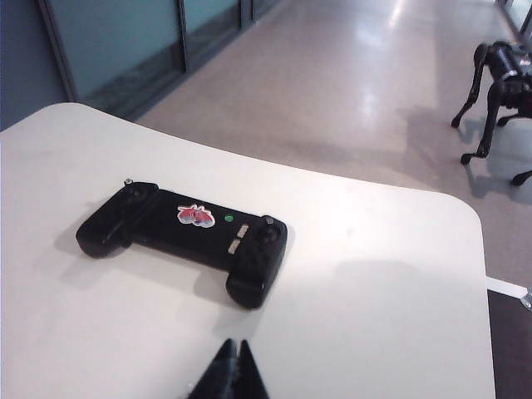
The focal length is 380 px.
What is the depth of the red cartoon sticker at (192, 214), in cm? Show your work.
Actual span ≈ 4.3 cm
Edge pixels: (179, 212), (214, 218)
Apparent span = √((214 − 179)² + (218 − 212)²) = 36 px
Depth = focal length × actual span ÷ apparent span = 380 × 4.3 ÷ 36 = 45.4 cm
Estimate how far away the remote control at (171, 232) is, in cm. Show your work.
Actual span ≈ 21.4 cm
Edge pixels: (99, 209), (278, 268)
Apparent span = √((278 − 99)² + (268 − 209)²) = 188 px
Depth = focal length × actual span ÷ apparent span = 380 × 21.4 ÷ 188 = 43.3 cm
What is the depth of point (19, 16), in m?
1.24
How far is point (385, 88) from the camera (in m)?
2.44
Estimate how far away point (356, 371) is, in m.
0.35
